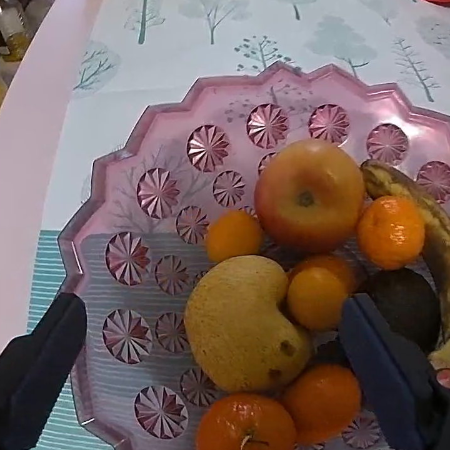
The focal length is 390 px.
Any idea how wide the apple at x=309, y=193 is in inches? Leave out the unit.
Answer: 2.4
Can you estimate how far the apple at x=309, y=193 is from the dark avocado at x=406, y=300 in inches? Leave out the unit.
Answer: 3.1
